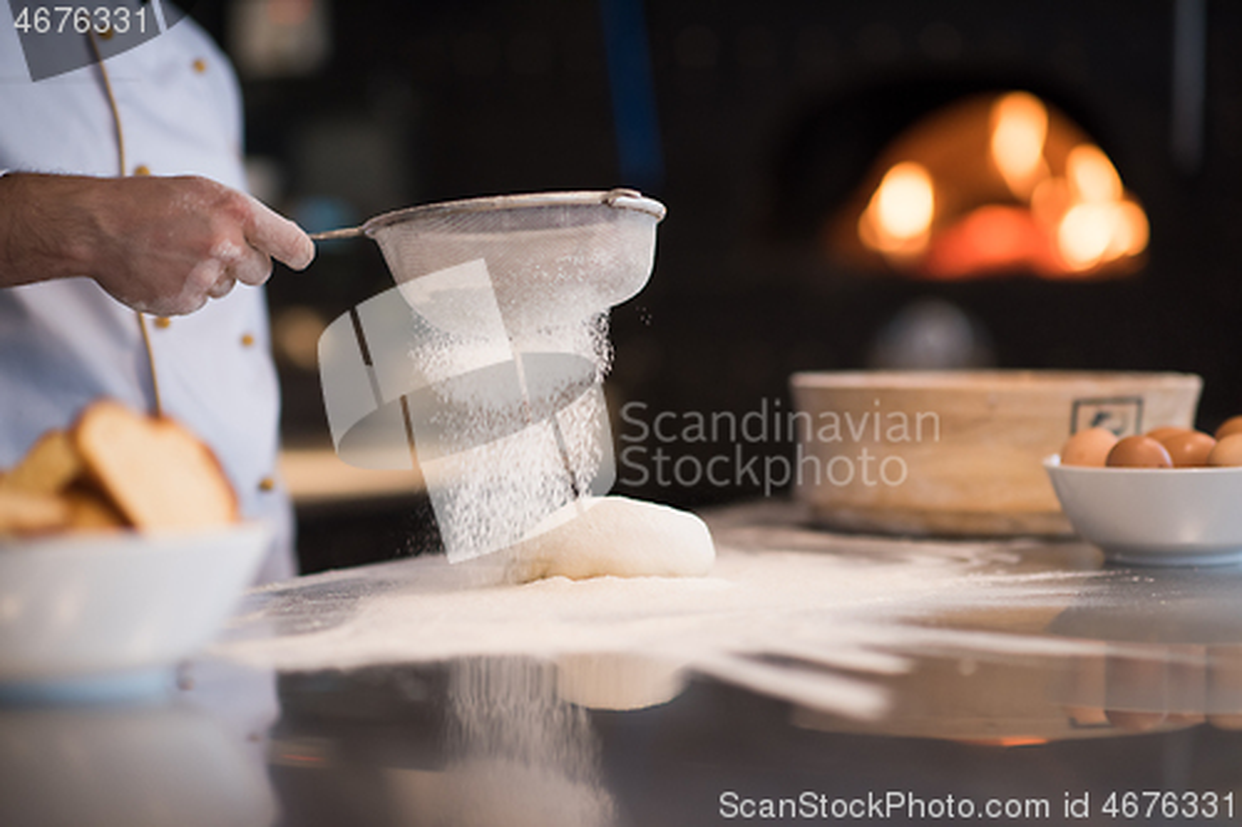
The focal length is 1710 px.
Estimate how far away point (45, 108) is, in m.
1.413
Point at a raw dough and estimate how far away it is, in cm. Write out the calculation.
Location: (617, 545)
Edge pixels: (510, 552), (709, 535)
Apparent span = sqrt((709 - 510)**2 + (552 - 535)**2) = 200 px
Physical span ~ 13.5 cm
Depth = focal length * physical span / apparent span = 1710 * 13.5 / 200 = 115.4 cm
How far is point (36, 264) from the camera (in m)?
1.226
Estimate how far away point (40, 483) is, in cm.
79.4
